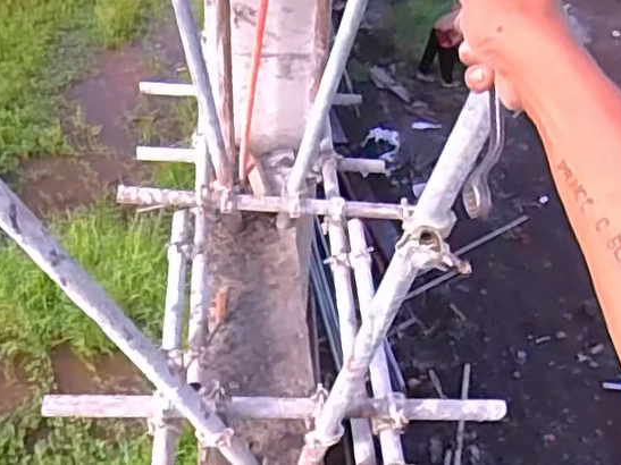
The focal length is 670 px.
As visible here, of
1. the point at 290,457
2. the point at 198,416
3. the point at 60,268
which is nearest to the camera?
the point at 60,268

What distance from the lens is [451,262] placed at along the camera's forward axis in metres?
1.01

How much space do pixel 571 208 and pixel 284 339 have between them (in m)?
1.37

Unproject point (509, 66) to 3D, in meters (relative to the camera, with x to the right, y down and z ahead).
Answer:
(0.125, -0.105, 0.426)

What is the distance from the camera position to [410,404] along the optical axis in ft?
4.79

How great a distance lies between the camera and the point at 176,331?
1.56 metres

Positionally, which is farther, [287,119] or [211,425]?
[287,119]

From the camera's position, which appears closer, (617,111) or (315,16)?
(617,111)

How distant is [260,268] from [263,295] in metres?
0.10

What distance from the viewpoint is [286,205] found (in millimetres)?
1861

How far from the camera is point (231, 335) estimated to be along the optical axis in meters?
1.73

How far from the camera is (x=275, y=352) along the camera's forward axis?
66.66 inches

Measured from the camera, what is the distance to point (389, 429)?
1441mm

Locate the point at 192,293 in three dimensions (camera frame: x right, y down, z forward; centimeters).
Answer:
(-29.7, 15.3, 166.4)

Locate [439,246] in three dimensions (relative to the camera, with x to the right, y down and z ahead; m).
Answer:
(0.196, 0.022, 1.021)

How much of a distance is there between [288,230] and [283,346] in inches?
15.34

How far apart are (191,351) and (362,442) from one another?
1.437 ft

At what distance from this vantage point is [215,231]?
1959 mm

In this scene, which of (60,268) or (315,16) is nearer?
(60,268)

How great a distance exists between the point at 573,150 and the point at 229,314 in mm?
1451

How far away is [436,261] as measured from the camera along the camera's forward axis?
1.00m

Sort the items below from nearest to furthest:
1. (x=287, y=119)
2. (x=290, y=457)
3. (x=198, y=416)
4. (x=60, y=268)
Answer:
(x=60, y=268), (x=198, y=416), (x=290, y=457), (x=287, y=119)

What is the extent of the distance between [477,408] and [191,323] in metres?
0.68
